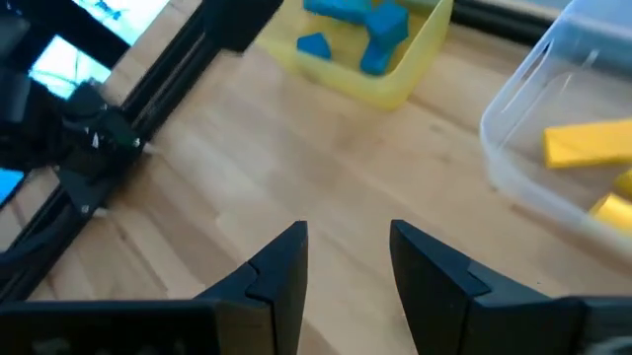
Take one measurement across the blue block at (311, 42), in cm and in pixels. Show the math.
Actual size ~ 3.6 cm
Edges: (299, 38), (329, 48)
Apparent size = sqrt((329 - 299)**2 + (48 - 38)**2) = 32 px
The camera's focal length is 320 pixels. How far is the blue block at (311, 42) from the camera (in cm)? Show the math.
Distance = focal length * actual size / apparent size = 320 * 3.6 / 32 = 36.0 cm
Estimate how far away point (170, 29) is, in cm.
51.4
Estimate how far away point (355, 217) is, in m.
0.30
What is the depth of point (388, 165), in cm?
30.9
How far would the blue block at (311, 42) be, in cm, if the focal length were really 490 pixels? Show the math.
Distance = focal length * actual size / apparent size = 490 * 3.6 / 32 = 55.1 cm
